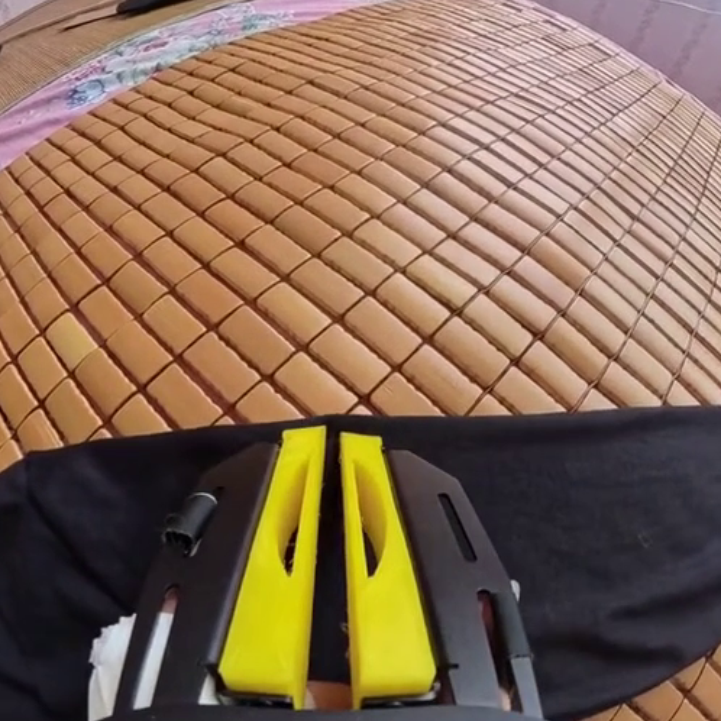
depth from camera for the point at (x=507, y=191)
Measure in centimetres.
30.2 centimetres.
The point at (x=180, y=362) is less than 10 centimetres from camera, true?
No.
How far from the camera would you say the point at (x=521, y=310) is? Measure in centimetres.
24.9 centimetres.
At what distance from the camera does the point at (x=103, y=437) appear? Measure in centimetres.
19.2 centimetres.
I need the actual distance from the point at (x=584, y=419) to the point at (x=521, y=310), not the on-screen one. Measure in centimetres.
7.7 centimetres.
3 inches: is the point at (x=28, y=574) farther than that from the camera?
Yes.
